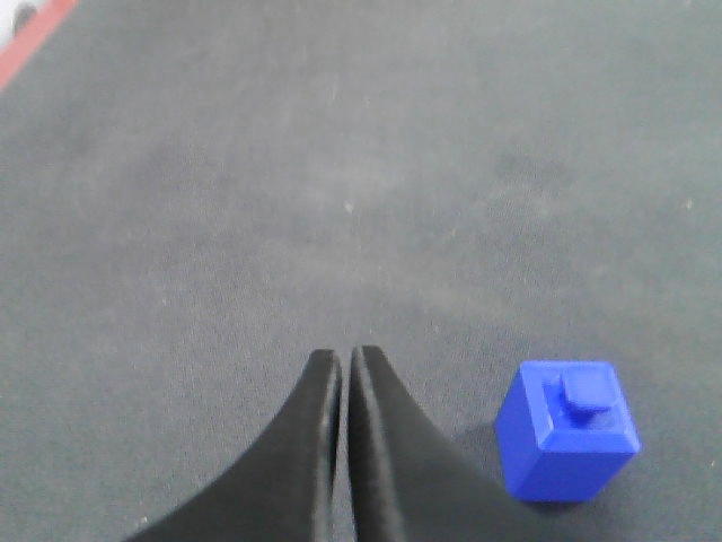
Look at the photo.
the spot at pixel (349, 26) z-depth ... 65.7 cm
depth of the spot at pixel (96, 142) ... 50.3 cm
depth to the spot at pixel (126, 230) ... 42.8 cm
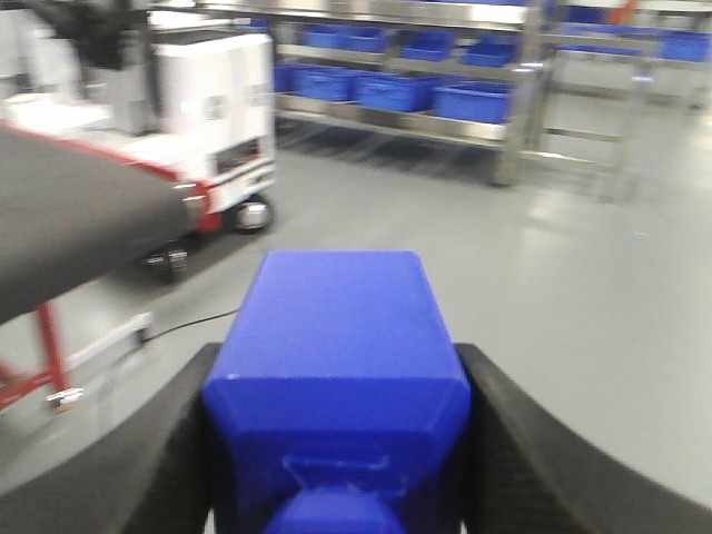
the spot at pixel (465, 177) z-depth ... 314.2 cm
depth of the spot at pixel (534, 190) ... 297.4 cm
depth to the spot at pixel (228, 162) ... 212.2 cm
